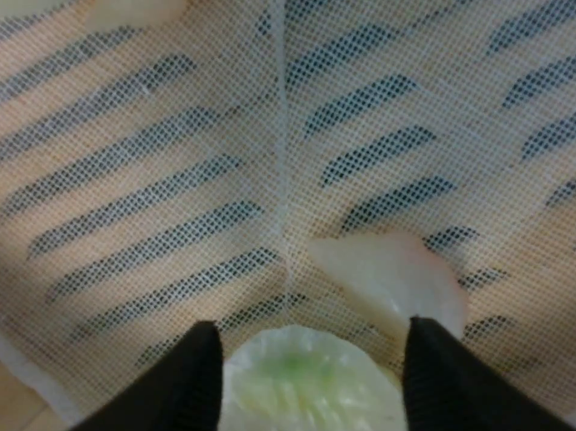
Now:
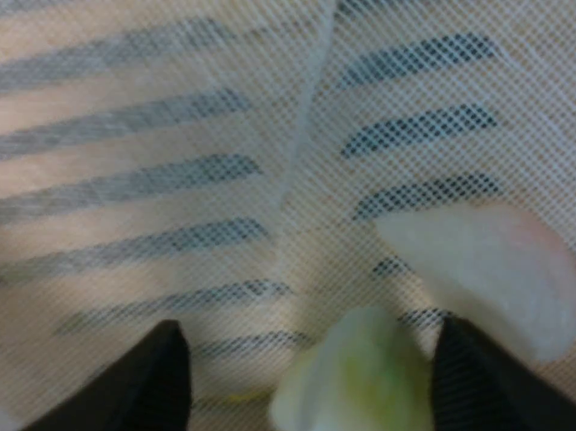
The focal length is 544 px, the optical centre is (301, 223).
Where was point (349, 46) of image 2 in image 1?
[300, 106]
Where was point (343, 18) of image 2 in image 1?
[290, 87]
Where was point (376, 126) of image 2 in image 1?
[338, 159]
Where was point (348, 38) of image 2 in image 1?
[298, 101]
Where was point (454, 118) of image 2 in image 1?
[395, 141]
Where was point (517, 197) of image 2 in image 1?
[461, 192]
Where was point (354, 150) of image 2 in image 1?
[327, 180]
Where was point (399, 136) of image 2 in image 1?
[358, 163]
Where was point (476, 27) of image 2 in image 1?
[394, 72]
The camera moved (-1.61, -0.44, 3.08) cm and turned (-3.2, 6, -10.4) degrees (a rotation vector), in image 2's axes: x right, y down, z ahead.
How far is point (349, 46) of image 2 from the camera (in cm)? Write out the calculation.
Same point in image 1: (300, 106)
Lens distortion: small
With the camera's turn undone = (300, 106) rotated by (3.2, -6, 10.4) degrees = (267, 70)
Shift in x = 267 - 349 = -82 px
Pixels from centre = 267 - 301 = -34 px
Depth = (focal length · move right - pixels from centre · move ahead) / shift = (544 · (-1.61) - (-34) · 3.08) / (-82) = (-875.84 - (-104.72)) / (-82) = -771.12 / (-82) = 9.4 cm
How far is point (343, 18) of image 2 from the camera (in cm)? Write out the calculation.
Same point in image 1: (290, 87)
Lens distortion: small
With the camera's turn undone = (290, 87) rotated by (3.2, -6, 10.4) degrees = (261, 49)
Shift in x = 261 - 343 = -82 px
Pixels from centre = 261 - 301 = -40 px
Depth = (focal length · move right - pixels from centre · move ahead) / shift = (544 · (-1.61) - (-40) · 3.08) / (-82) = (-875.84 - (-123.2)) / (-82) = -752.64 / (-82) = 9.2 cm
